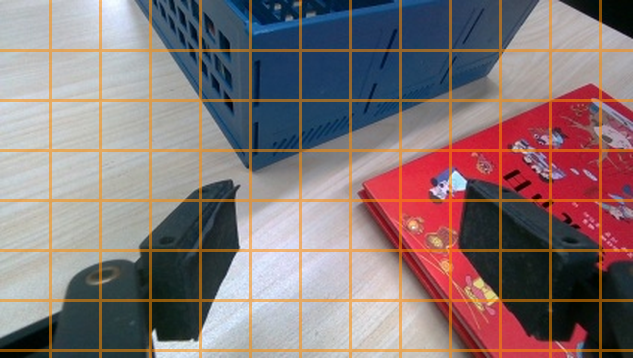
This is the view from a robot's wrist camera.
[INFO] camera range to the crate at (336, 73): 0.173 meters
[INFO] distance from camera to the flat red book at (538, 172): 0.205 meters
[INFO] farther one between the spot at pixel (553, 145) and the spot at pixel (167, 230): the spot at pixel (553, 145)
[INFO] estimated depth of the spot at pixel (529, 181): 0.199 meters
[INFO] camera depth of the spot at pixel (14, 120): 0.189 meters
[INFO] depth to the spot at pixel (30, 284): 0.141 meters
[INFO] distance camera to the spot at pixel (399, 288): 0.169 meters
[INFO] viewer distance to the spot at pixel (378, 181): 0.182 meters
